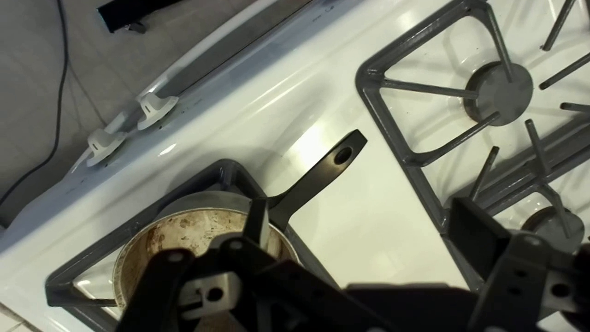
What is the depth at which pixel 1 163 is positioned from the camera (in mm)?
1237

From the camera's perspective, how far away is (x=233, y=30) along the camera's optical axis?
1.420ft

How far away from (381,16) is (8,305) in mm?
504

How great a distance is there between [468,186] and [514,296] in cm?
37.3

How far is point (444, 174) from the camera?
1.341 ft

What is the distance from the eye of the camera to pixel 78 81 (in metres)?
1.160

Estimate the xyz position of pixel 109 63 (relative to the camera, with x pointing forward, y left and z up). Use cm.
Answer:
(114.7, 63.8, 35.3)

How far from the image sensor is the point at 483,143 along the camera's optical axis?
0.401 meters

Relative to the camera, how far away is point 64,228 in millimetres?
346

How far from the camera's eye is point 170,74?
44.5cm

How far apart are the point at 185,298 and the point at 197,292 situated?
0.049 ft

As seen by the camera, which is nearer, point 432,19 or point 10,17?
point 432,19

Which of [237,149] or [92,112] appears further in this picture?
[92,112]

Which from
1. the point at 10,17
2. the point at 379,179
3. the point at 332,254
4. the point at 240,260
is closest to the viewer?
the point at 240,260

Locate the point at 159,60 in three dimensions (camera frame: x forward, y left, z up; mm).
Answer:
(1159, 473, 368)

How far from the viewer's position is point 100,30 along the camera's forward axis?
3.634ft

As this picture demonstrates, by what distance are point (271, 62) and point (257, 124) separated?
0.061 meters
